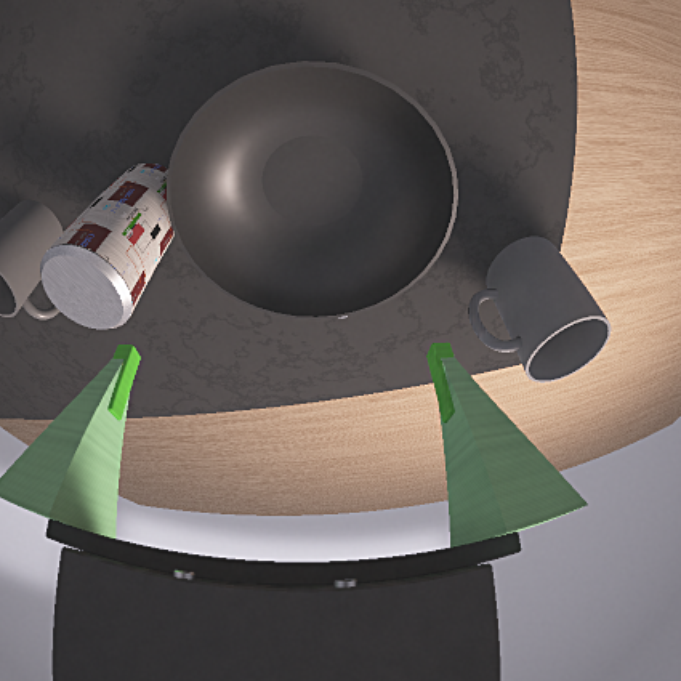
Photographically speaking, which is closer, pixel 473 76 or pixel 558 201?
pixel 473 76

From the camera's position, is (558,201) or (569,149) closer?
(569,149)

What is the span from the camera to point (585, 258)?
104.8 cm

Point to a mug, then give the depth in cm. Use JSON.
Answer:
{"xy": [540, 311], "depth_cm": 23.3}

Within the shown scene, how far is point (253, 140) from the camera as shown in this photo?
0.20 metres

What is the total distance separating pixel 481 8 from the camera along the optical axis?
12.8cm

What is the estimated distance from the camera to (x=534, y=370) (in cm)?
27.4

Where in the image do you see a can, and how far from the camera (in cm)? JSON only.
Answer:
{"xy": [111, 250], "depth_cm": 14.2}

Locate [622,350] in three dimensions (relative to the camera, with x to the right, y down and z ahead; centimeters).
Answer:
(174.9, 8.8, 156.1)

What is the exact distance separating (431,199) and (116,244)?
0.663 feet

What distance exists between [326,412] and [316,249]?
5.278 ft

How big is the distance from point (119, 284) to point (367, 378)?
337 millimetres

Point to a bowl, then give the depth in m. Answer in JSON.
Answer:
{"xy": [311, 191], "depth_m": 0.234}

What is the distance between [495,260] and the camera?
29.2 centimetres

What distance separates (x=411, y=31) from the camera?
14.6 cm

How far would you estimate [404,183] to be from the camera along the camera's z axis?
0.22m

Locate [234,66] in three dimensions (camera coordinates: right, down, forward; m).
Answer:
(-0.065, -0.179, 0.158)

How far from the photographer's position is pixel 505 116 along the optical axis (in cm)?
19.0

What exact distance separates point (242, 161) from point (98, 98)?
0.13 meters
